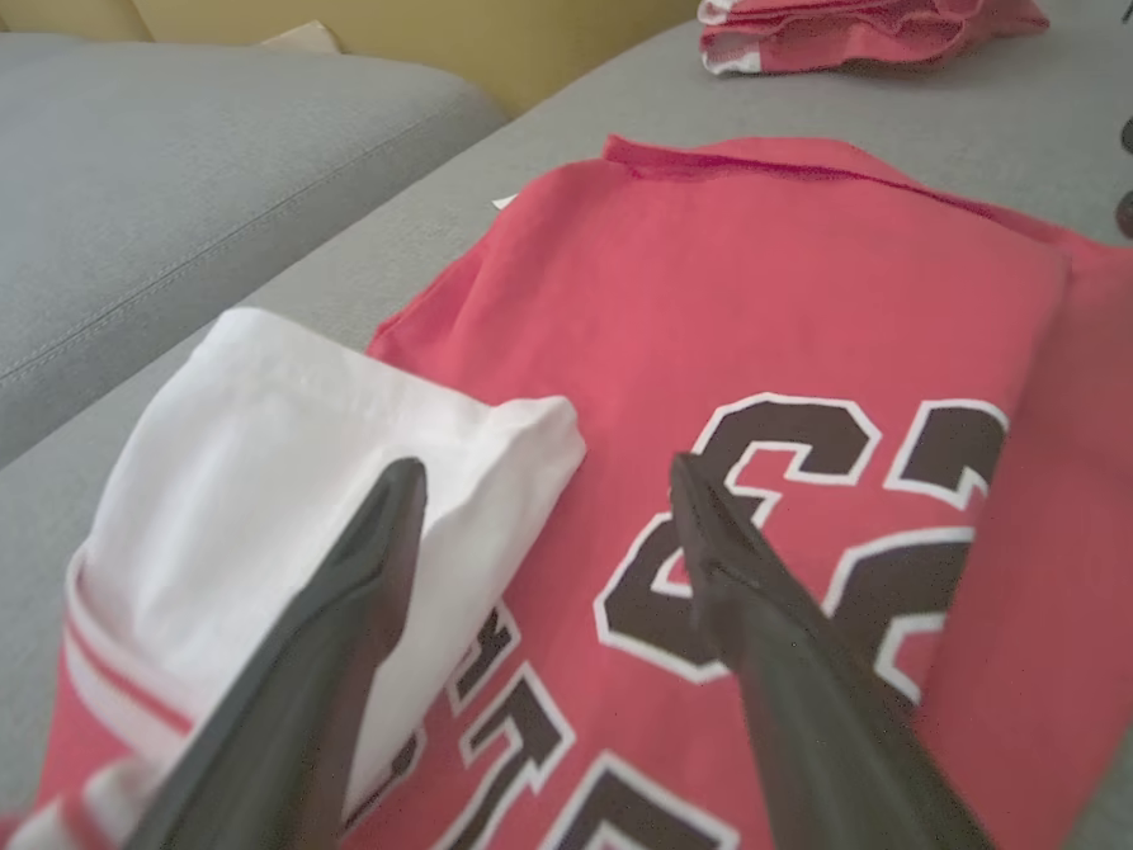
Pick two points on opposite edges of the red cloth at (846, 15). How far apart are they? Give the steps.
Actual span ≈ 18.8 cm
Opposite edges: (706, 25), (1034, 4)
Span in pixels = √((1034 − 706)² + (25 − 4)²) = 329 px
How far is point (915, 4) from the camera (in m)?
0.30
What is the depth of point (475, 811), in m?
0.11
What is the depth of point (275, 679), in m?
0.07
